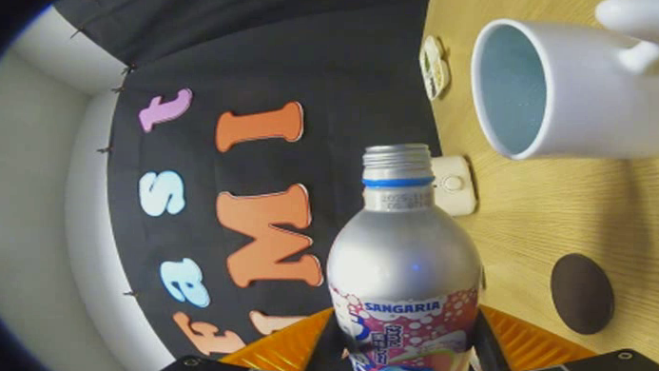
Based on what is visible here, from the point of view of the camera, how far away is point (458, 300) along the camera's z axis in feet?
0.302

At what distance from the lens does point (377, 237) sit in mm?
101

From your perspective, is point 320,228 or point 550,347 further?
point 320,228

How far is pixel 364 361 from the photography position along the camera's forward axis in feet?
0.346

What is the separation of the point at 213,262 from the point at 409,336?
3.065ft

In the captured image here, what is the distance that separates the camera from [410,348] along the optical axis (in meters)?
0.093

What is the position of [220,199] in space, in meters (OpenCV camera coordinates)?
(-0.326, 0.042, 0.884)

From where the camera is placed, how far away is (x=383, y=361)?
99 mm

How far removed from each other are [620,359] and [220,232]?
953 mm

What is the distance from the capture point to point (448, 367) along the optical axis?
0.097m

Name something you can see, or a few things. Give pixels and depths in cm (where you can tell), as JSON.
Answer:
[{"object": "dark round coaster", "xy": [582, 291]}, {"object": "white cup", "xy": [591, 88]}, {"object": "bottle", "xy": [403, 264], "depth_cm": 9.2}]

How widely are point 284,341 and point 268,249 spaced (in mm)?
801

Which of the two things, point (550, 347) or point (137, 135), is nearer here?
point (550, 347)

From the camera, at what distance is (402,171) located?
10.2 centimetres

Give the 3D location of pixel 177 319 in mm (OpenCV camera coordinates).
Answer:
(-591, 533, 949)

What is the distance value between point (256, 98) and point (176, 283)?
2.414ft

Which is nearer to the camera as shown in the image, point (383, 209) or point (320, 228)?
point (383, 209)

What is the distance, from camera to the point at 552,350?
0.066 meters
